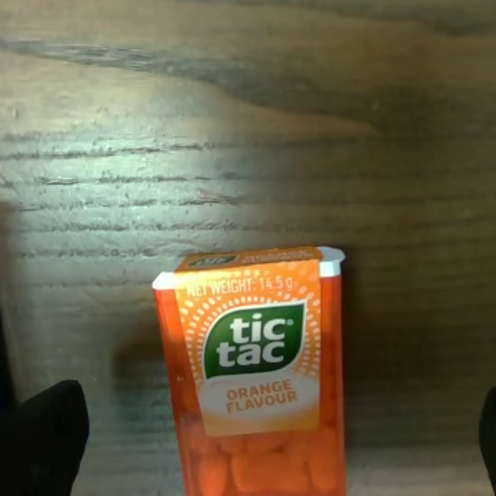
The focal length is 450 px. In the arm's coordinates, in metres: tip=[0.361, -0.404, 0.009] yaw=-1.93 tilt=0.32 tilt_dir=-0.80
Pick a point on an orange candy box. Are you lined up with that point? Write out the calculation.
Orange candy box: at (254, 375)
Spot straight below the gripper: (275, 414)
Error right in the image ≈ -0.005 m
Error up in the image ≈ 0.011 m
Image right, in the arm's axes = (cos(yaw), sin(yaw)) = (cos(-1.93), sin(-1.93)) = (-0.352, -0.936)
Image up, in the arm's axes = (-sin(yaw), cos(yaw)) = (0.936, -0.352)
Move = error right × image right + error up × image up = -0.005 × (-0.352, -0.936) + 0.011 × (0.936, -0.352) = (0.012, 0.001) m
Target = tip + move = (0.361, -0.404) + (0.012, 0.001) = (0.373, -0.403) m
Length of the move = √(0.012² + 0.001²) = 0.012 m
Lined up (within 0.02 m)? 0.012 < 0.02, so yes
